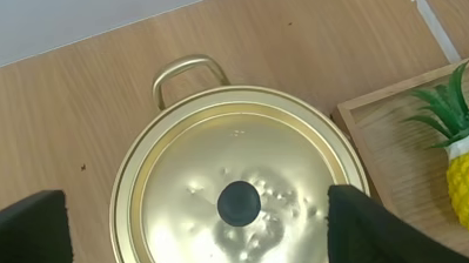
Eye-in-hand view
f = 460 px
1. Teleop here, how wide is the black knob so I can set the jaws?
0.027 m.
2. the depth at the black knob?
0.278 m.
